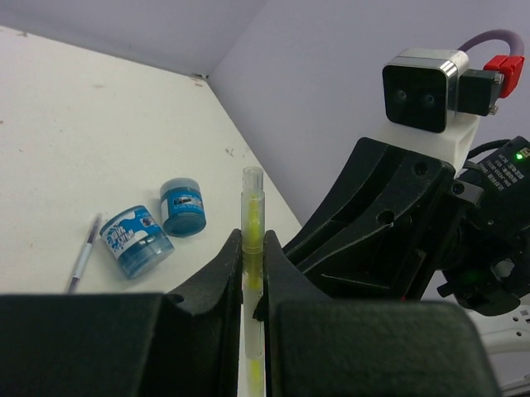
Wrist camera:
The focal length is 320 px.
What's the forward offset of the thin pen @ <83, 263> from the fingertips along the tool axis? Round it.
12 centimetres.
At what distance from the camera does the yellow core @ <252, 207> appear? Round it.
About 13 centimetres from the camera.
Sideways move to line up with the thin pen @ <83, 263>, please. Round it.
21 centimetres left, roughly.
